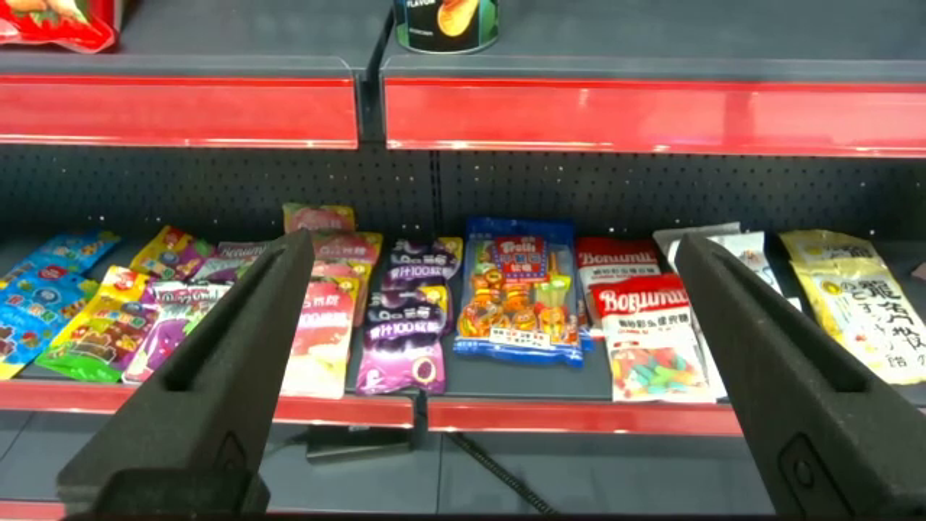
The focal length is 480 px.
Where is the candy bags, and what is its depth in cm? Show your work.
Location: (523, 290)
Edge pixels: (463, 287), (580, 294)
Size in the image = √((580 - 463)² + (294 - 287)²) = 117 px
True size ≈ 15.9 cm
Depth = focal length × true size / size in the image = 480 × 15.9 / 117 = 65.2 cm
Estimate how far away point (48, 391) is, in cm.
66.3
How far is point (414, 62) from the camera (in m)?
0.28
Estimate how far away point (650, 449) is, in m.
0.92
